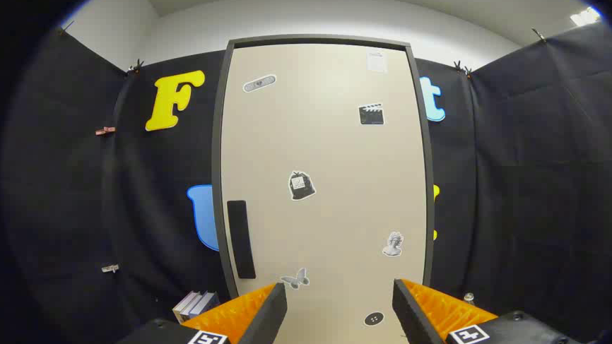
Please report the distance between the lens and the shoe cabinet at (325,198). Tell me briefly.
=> That's 375 mm.
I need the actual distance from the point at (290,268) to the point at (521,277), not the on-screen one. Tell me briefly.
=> Roughly 1001 mm.
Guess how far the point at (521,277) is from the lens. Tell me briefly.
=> The depth is 551 mm.
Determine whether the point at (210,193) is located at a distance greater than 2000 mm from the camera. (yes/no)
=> no
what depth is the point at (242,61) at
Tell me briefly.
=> Roughly 395 mm.
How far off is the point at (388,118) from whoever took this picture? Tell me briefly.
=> I'd say 385 mm.
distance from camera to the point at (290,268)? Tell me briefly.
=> Maybe 366 mm.
